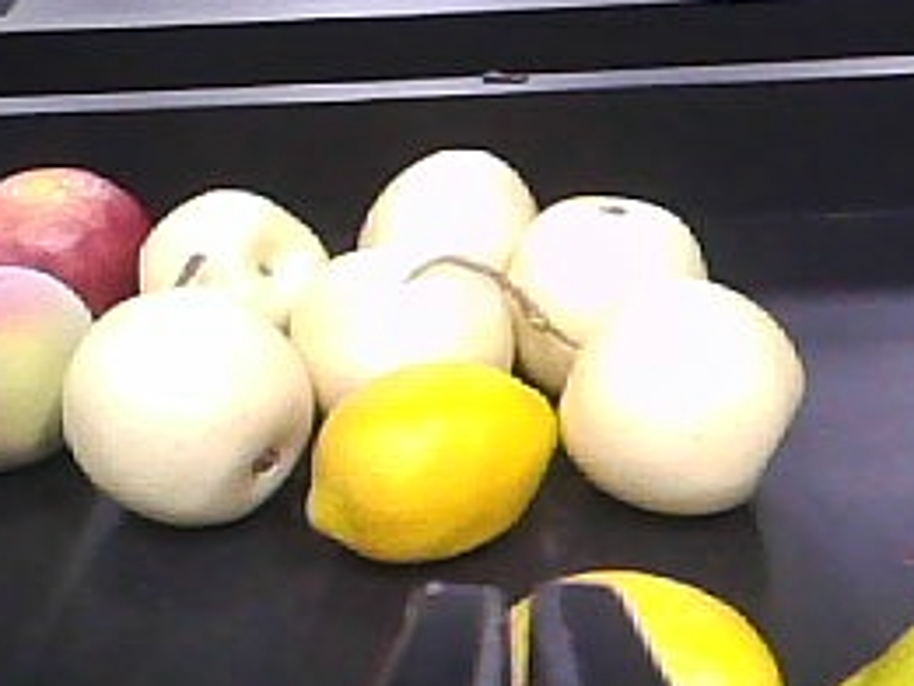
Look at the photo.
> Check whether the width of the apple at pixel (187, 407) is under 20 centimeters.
Yes
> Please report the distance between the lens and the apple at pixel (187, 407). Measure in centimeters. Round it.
About 59 centimeters
